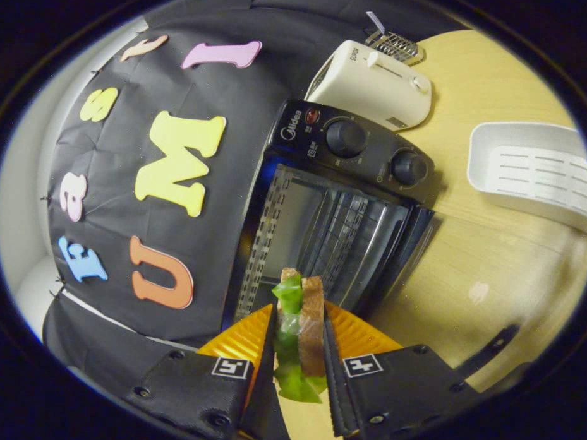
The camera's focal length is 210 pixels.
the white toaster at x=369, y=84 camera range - 189 millimetres.
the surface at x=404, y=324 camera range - 193 millimetres.
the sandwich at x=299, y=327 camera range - 106 millimetres.
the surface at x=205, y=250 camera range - 657 millimetres.
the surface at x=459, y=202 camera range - 165 millimetres.
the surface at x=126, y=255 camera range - 620 millimetres.
